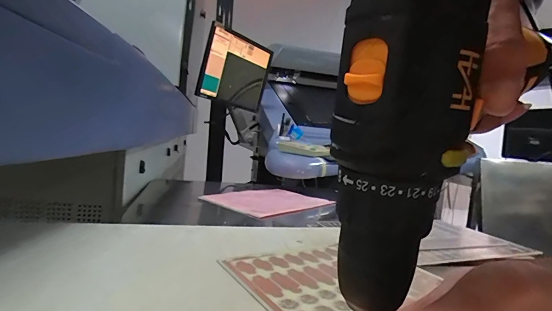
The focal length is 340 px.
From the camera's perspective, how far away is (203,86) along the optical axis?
1346mm

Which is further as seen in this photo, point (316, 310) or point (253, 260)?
point (253, 260)

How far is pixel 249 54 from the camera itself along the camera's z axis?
151.0cm

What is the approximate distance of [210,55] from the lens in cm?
134.7

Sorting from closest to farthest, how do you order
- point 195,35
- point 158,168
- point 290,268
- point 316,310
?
point 316,310 → point 290,268 → point 158,168 → point 195,35

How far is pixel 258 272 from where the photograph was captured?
262mm

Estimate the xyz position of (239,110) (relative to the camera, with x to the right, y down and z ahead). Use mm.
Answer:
(-167, -207, 1563)

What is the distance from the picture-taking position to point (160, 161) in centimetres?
137.2

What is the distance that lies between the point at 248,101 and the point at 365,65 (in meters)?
1.461

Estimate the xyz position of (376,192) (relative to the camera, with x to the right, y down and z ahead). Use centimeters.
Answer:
(4.2, 1.5, 14.1)

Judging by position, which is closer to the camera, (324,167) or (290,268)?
(290,268)

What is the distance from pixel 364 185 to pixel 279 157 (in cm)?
107.0

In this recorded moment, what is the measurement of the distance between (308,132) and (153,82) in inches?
26.87

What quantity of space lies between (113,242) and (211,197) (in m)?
0.537

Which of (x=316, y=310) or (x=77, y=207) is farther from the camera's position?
(x=77, y=207)

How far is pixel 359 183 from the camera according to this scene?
0.145 metres

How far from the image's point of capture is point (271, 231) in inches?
14.85

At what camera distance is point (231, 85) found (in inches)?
58.31

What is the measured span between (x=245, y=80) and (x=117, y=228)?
127.4cm

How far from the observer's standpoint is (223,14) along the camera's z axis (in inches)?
87.56

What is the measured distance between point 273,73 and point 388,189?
1.989 meters

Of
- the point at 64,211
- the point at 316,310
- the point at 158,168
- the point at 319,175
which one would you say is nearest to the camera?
the point at 316,310

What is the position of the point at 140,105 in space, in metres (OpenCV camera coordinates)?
(-0.420, -0.156, 1.047)
